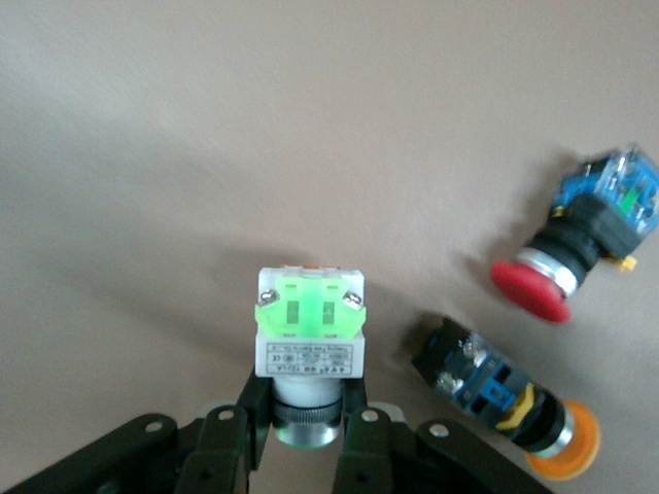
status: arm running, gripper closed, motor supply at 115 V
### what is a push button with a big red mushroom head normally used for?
it's normally used to stop a machine quickly in an emergency.

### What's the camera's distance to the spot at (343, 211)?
18.8 cm.

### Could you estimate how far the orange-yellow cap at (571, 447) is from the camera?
17.5 cm.

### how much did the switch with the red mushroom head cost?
can't tell from the photo

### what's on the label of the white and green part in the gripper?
small dark printed text and symbols

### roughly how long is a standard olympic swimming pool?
50 metres

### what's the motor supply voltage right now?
the motor supply is at 115 V.

